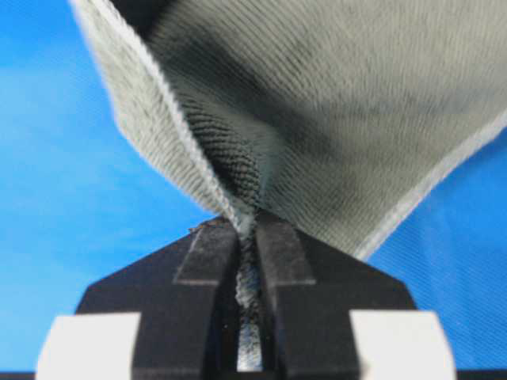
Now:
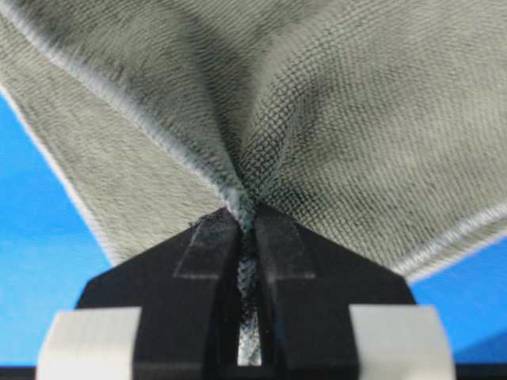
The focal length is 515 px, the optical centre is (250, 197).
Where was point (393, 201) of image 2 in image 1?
out of view
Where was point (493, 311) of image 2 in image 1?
out of view
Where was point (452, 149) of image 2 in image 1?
out of view
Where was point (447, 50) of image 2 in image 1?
out of view
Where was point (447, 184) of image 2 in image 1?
out of view
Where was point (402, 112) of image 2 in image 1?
out of view
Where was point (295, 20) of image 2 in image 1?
out of view
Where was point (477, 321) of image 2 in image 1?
out of view
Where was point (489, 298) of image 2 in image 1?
out of view
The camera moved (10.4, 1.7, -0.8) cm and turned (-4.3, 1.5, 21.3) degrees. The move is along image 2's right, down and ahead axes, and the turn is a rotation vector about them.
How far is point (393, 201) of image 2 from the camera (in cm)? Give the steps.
In image 1: out of view, so can't triangulate
Depth by eye ≈ 19.0 cm
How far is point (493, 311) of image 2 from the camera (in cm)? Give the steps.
In image 1: out of view, so can't triangulate
Depth by eye ≈ 22.6 cm
